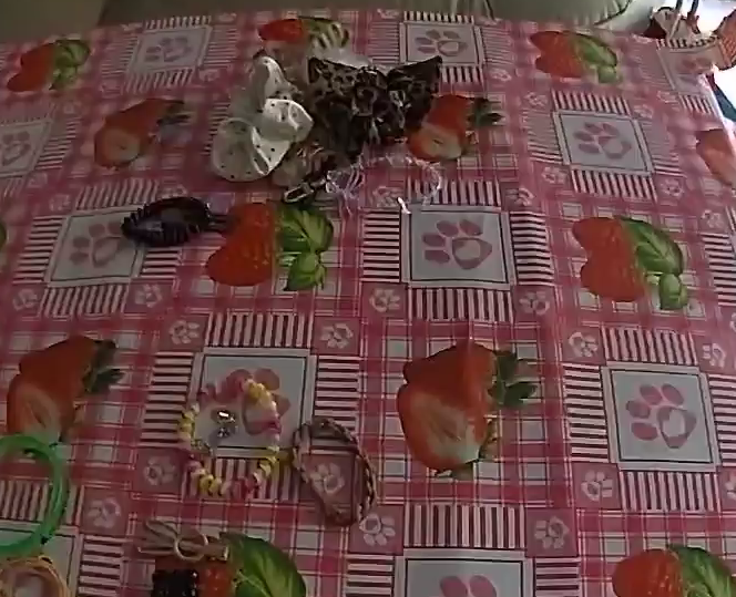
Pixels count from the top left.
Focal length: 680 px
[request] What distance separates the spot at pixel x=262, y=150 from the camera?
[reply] 19.1 inches
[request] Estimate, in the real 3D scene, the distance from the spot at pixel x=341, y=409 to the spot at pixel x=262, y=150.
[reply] 8.1 inches
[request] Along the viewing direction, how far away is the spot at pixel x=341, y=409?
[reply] 15.6 inches
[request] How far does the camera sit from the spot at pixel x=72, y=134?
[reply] 21.6 inches
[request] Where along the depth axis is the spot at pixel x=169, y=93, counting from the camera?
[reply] 22.5 inches
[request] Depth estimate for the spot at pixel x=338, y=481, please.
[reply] 14.6 inches
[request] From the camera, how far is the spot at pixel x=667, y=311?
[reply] 17.2 inches
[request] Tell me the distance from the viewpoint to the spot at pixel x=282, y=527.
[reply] 14.0 inches
